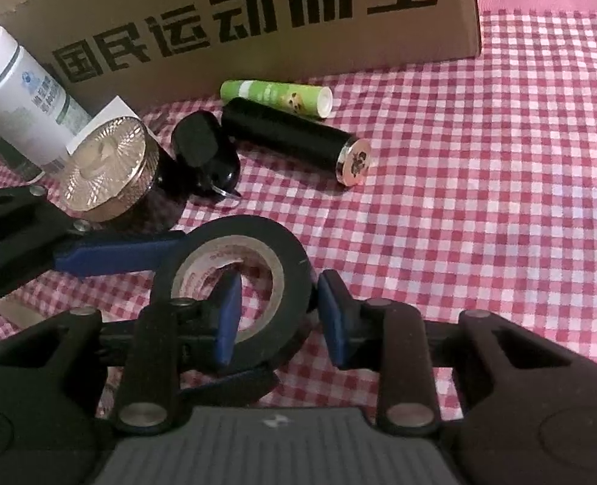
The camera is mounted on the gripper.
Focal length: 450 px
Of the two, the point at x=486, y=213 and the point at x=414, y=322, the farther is the point at x=486, y=213.
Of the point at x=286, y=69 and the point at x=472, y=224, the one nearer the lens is the point at x=472, y=224.
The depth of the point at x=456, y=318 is 0.17 meters.
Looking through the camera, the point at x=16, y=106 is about 0.23 meters away.
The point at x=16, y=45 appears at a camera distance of 0.22 meters.
